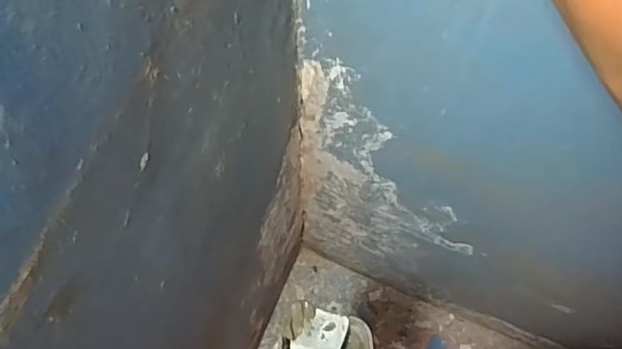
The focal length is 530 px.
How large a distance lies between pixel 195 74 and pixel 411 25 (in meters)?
0.259

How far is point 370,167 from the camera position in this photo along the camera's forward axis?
0.903 m

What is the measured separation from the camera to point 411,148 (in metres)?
0.776

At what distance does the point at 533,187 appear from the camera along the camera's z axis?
2.479ft

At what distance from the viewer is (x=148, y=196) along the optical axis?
0.414 m

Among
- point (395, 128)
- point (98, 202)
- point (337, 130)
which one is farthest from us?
point (337, 130)

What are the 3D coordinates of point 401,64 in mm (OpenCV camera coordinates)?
(105, -126, 633)

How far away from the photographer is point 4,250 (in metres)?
0.270

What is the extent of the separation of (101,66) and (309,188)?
84.1cm

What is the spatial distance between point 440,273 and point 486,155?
553 mm

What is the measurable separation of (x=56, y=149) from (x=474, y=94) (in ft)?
1.566

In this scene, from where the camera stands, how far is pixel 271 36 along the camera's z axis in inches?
22.22

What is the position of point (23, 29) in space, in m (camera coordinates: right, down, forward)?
(-0.126, -0.063, 0.237)

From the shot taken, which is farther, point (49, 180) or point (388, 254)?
point (388, 254)

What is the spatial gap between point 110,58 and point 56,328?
18.4 cm

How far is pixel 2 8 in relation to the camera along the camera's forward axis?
22.2cm

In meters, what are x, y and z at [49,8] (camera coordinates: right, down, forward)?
(-0.120, -0.075, 0.248)

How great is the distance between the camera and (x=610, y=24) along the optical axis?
0.954 ft

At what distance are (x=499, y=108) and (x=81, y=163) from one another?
1.567 ft

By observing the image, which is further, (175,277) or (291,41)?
(291,41)

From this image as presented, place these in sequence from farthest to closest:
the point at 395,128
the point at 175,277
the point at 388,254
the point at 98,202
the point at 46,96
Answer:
the point at 388,254 > the point at 395,128 > the point at 175,277 > the point at 98,202 > the point at 46,96

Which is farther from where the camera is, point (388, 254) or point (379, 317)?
point (379, 317)

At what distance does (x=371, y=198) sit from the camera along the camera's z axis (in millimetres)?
1002
